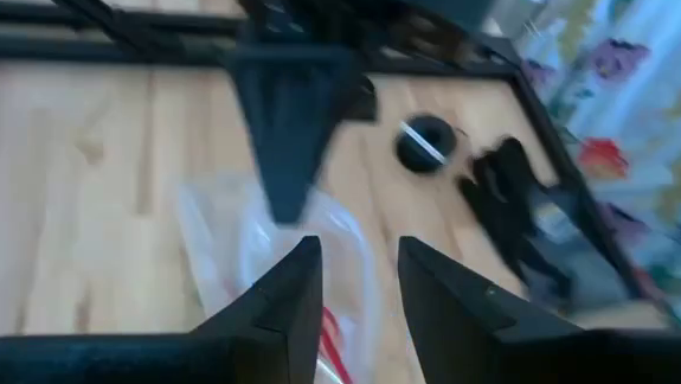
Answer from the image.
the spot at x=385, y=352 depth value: 0.350 m
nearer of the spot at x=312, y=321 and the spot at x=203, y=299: the spot at x=312, y=321
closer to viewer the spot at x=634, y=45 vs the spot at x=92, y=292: the spot at x=92, y=292
